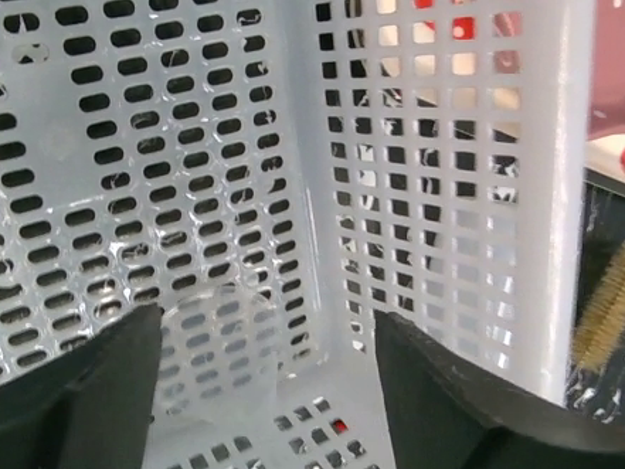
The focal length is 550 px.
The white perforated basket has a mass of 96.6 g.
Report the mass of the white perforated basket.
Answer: 96.6 g
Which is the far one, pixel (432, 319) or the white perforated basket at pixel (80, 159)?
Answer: Pixel (432, 319).
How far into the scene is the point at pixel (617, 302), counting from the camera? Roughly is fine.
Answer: 37 cm.
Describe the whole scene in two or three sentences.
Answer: A white plastic basket with rows of slots and holes fills most of the view, and a clear cup-like object sits inside it between two dark gripper fingers. Outside the basket on the right are a reddish-pink item at the top and a tan, rough-textured item against a dark surface lower down.
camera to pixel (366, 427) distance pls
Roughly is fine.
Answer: 25 cm.
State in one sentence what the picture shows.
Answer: The picture shows a close view into a white perforated plastic basket holding a clear, transparent object, with dark gripper fingers at the bottom edge.
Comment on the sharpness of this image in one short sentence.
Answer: The image is somewhat soft and grainy, with the dark gripper fingers at the bottom especially blurred.
